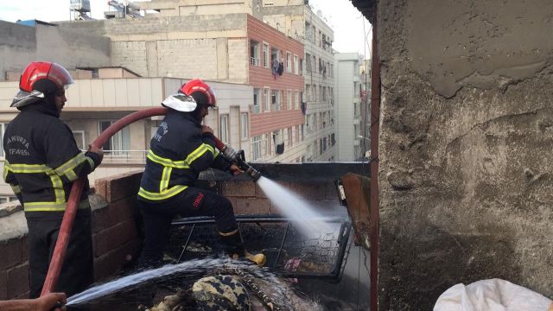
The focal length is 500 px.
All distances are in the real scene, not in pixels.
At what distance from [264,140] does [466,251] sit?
97.8 ft

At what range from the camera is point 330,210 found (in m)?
4.90

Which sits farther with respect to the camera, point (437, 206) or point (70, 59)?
point (70, 59)

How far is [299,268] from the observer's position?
3.94 m

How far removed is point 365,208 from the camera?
3053mm

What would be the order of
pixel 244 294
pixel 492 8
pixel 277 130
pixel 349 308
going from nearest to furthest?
pixel 492 8, pixel 244 294, pixel 349 308, pixel 277 130

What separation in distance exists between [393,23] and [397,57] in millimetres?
155

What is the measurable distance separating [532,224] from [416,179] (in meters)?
0.55

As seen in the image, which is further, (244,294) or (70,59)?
(70,59)

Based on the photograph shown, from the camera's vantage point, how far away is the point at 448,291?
223 centimetres

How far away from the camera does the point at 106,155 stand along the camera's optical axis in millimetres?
21641

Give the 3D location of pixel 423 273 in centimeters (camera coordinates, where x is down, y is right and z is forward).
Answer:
(57, 72, 245)

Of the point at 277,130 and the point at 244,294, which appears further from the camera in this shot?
the point at 277,130

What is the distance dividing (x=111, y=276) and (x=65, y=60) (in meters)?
25.4

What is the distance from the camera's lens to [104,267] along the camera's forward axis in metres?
4.00

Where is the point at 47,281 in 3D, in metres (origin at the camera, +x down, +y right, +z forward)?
(0.71, -1.29, 2.84)

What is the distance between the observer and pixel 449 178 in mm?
2354

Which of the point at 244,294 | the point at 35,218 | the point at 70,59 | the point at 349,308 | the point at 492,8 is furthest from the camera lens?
the point at 70,59

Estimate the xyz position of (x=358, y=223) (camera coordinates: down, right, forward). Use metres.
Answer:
(0.42, 0.50, 3.09)

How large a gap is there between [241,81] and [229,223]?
2500 cm

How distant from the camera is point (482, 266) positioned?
2.38 metres

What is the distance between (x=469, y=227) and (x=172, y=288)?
2182 mm

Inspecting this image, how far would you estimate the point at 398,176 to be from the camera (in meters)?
2.40
